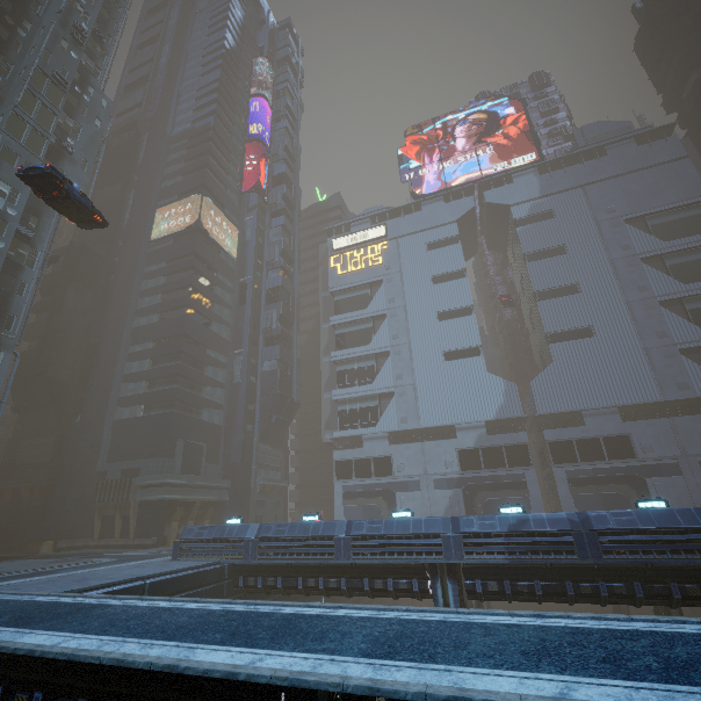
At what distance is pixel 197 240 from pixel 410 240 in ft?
102

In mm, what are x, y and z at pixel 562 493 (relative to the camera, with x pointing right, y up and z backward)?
(22465, -15258, -39588)

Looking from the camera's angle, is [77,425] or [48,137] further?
[77,425]

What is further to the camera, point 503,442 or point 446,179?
point 446,179

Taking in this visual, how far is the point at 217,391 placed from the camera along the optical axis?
4783 cm

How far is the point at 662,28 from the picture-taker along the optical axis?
185ft

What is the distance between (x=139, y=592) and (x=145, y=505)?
22.6m

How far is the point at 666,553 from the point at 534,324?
41.7 m

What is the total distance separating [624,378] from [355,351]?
32.4 metres

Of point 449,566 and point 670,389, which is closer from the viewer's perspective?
point 449,566

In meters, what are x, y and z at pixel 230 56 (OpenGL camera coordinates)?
(-22.15, 54.05, -68.97)

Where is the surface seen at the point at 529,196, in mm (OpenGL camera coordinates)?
(25531, 21875, -53914)

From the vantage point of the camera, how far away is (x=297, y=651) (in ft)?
22.8

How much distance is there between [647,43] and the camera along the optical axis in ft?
193

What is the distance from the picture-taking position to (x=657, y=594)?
16275mm

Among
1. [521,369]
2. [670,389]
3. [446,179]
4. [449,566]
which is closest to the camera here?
[449,566]

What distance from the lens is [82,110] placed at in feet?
122

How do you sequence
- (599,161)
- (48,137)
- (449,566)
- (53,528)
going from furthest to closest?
(599,161) → (53,528) → (48,137) → (449,566)

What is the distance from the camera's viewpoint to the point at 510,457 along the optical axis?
42.6 metres

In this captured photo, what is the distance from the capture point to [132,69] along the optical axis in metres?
68.1

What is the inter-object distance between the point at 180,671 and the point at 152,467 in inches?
1420

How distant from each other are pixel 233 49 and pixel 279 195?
103ft

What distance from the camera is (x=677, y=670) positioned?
18.5 feet
